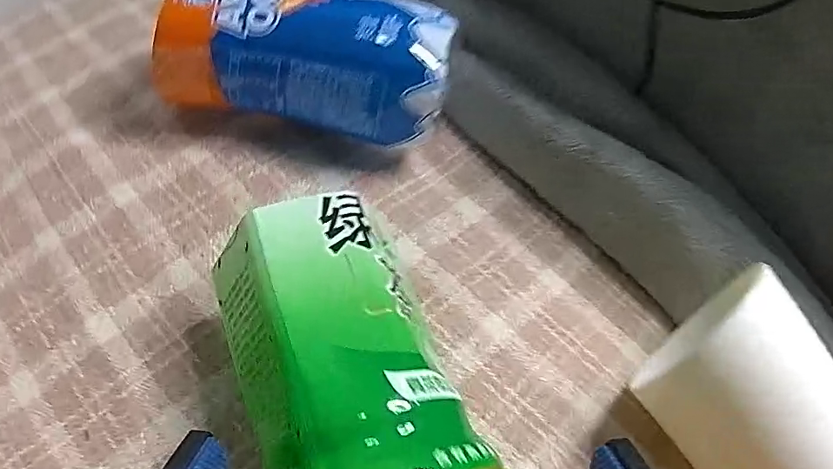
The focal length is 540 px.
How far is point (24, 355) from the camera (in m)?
0.16
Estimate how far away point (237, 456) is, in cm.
16.7
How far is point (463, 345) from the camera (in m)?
0.20
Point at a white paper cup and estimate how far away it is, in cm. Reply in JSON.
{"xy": [757, 394], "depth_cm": 14.5}
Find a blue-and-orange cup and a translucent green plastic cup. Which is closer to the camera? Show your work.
Blue-and-orange cup: pixel (305, 55), depth ≈ 18.8 cm
Translucent green plastic cup: pixel (375, 429), depth ≈ 12.1 cm
Compare the depths: 12.1 < 18.8
Closer: translucent green plastic cup
